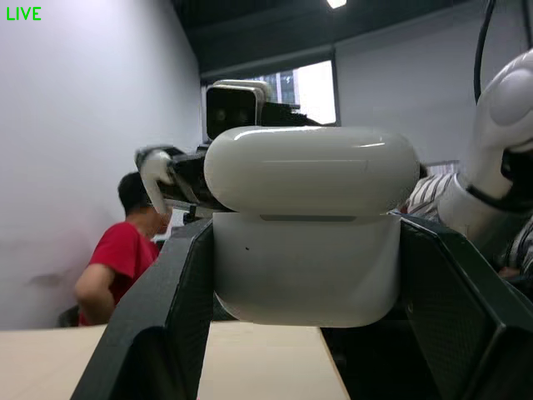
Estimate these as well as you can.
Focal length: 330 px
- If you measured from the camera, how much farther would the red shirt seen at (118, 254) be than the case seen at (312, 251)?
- Around 87.9 cm
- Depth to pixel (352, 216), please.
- Around 8.5 cm
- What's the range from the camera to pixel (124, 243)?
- Around 99.3 cm
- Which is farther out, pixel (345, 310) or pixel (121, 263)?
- Pixel (121, 263)
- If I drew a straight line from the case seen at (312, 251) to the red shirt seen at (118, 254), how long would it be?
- Around 99.0 cm
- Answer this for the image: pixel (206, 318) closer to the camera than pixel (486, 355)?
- No
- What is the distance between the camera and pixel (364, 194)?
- Around 7.9 cm
